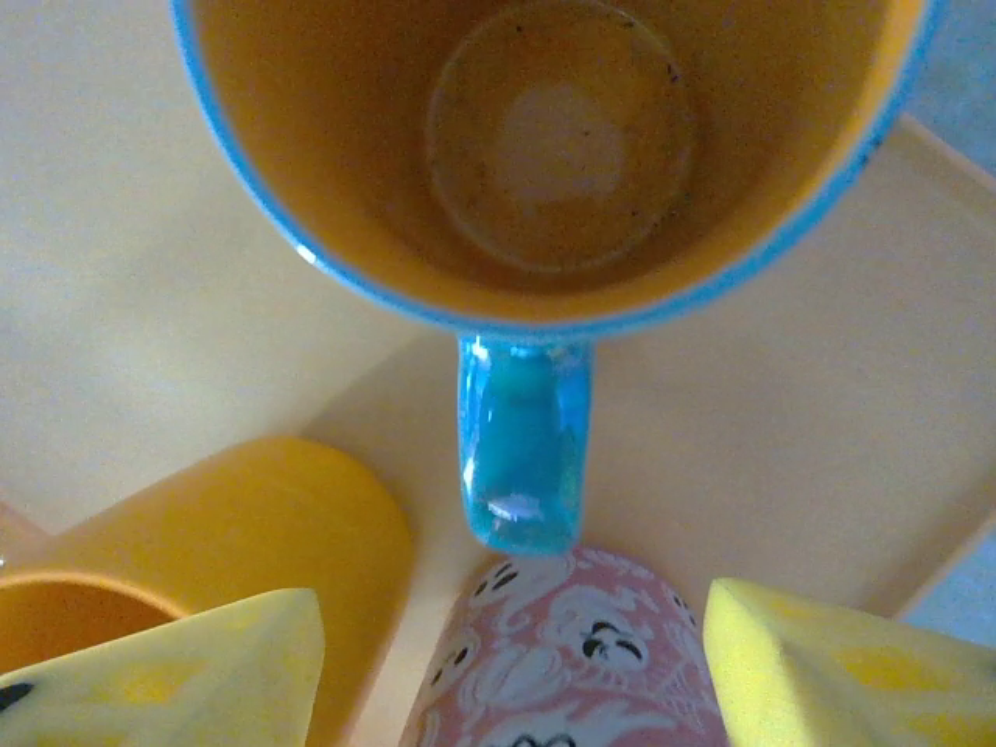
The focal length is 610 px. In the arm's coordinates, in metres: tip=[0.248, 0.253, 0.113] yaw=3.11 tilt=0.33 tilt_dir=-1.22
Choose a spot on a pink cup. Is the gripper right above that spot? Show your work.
Pink cup: at (568, 662)
Spot straight below the gripper: (550, 451)
Error right in the image ≈ 0.007 m
Error up in the image ≈ -0.030 m
Image right, in the arm's axes = (cos(yaw), sin(yaw)) = (cos(3.11), sin(3.11)) = (-1.000, 0.032)
Image up, in the arm's axes = (-sin(yaw), cos(yaw)) = (-0.032, -1.000)
Move = error right × image right + error up × image up = 0.007 × (-1.000, 0.032) + (-0.030) × (-0.032, -1.000) = (-0.006, 0.030) m
Goal = tip + move = (0.248, 0.253) + (-0.006, 0.030) = (0.242, 0.283) m
Length of the move = √((-0.006)² + 0.030²) = 0.031 m
Lined up (within 0.02 m)? 0.031 ≥ 0.02, so no
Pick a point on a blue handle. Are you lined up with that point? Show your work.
Blue handle: at (522, 444)
Spot straight below the gripper: (550, 451)
Error right in the image ≈ 0.002 m
Error up in the image ≈ 0.028 m
Image right, in the arm's axes = (cos(yaw), sin(yaw)) = (cos(3.11), sin(3.11)) = (-1.000, 0.032)
Image up, in the arm's axes = (-sin(yaw), cos(yaw)) = (-0.032, -1.000)
Move = error right × image right + error up × image up = 0.002 × (-1.000, 0.032) + 0.028 × (-0.032, -1.000) = (-0.003, -0.028) m
Goal = tip + move = (0.248, 0.253) + (-0.003, -0.028) = (0.245, 0.225) m
Length of the move = √((-0.003)² + (-0.028)²) = 0.028 m
Lined up (within 0.02 m)? 0.028 ≥ 0.02, so no
